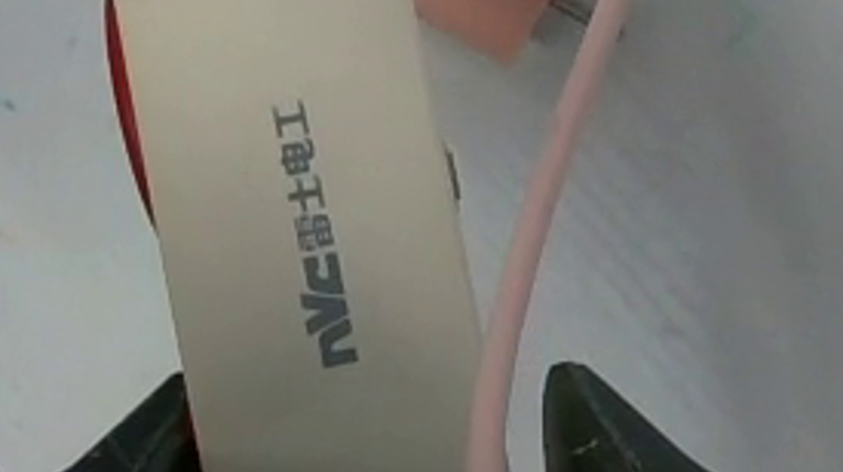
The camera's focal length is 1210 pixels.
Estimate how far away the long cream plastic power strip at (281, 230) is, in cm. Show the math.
True span ≈ 2.7 cm
Edges: (162, 252), (455, 199)
Apparent span = √((455 − 162)² + (252 − 199)²) = 298 px
Depth = focal length × true span / apparent span = 1210 × 2.7 / 298 = 11.0 cm
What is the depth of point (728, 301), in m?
0.239
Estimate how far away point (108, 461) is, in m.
0.108
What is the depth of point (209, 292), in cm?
11.0
